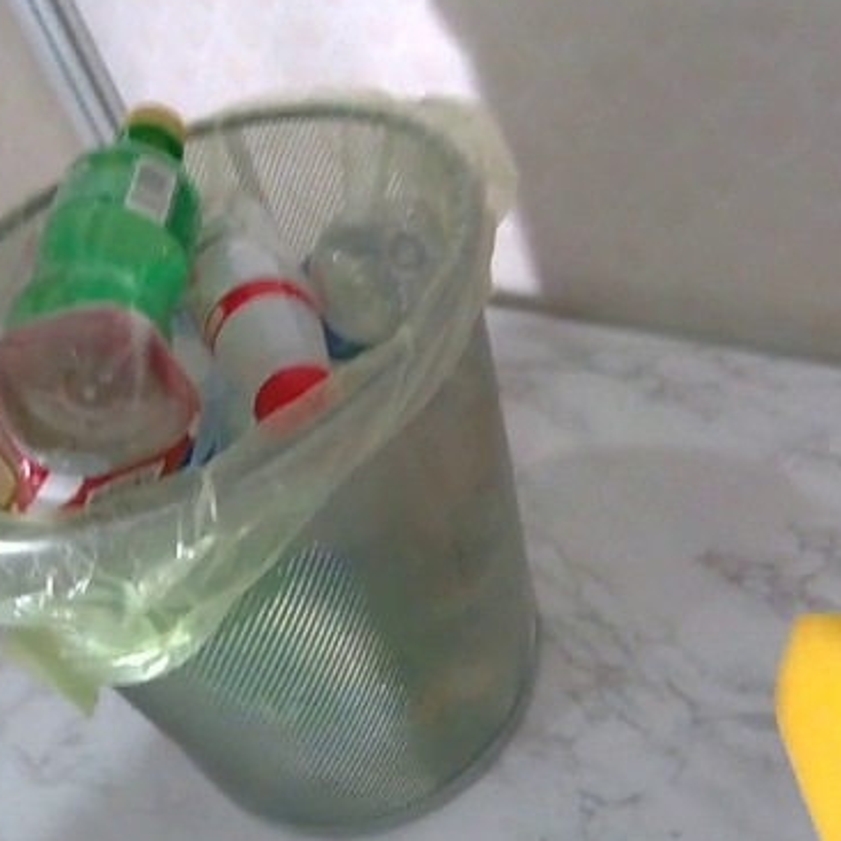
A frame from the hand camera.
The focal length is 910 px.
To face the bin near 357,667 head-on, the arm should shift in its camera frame down.
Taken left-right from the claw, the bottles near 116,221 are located 8.7 cm to the left.
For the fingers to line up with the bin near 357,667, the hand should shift 0.7 cm to the right.
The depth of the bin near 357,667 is 34.2 cm.
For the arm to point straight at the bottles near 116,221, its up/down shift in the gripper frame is 4.3 cm down.
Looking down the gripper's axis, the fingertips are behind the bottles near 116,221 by 25.9 cm.
